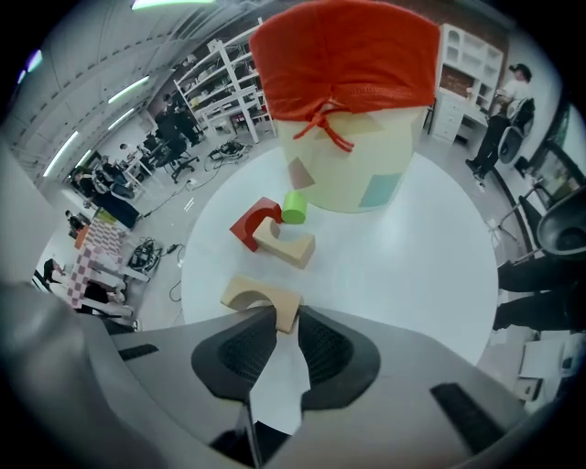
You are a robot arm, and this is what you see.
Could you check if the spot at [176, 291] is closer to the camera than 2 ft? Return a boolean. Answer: false
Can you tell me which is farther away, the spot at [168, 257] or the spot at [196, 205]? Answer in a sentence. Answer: I think the spot at [196, 205].
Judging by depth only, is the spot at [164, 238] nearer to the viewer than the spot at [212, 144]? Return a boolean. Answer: true
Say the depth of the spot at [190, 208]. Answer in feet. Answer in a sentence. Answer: I'd say 4.4 ft.
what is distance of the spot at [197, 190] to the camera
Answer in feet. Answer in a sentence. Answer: I'd say 4.9 ft.
